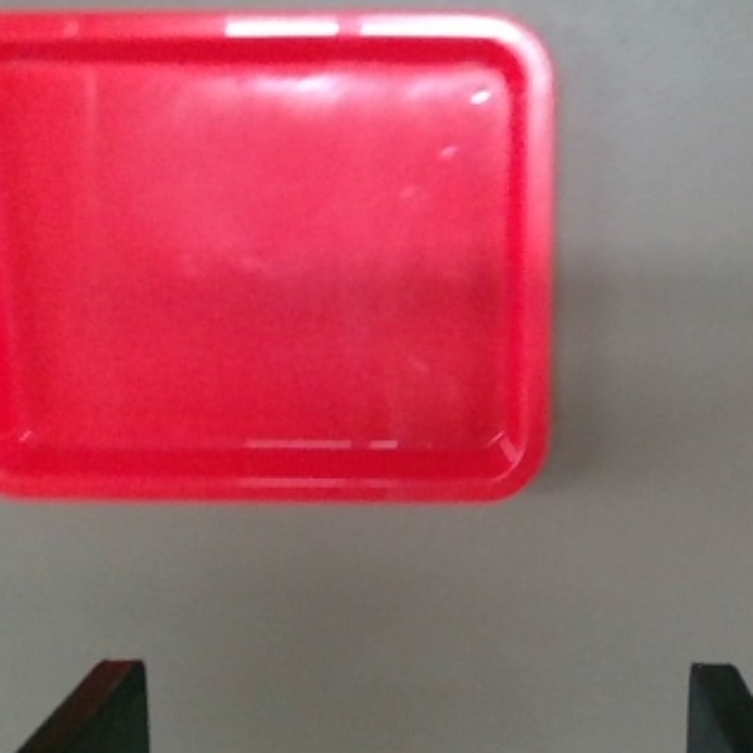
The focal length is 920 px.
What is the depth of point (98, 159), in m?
0.505
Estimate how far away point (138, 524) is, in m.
0.553
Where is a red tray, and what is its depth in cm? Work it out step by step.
Position in the image: (235, 256)
Edge pixels: (229, 15), (229, 500)
Span in the image = 500 - 15 = 485 px
Physical span: about 26.3 cm
Depth = focal length * physical span / span in the image = 920 * 26.3 / 485 = 49.9 cm
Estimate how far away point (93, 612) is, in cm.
56.5
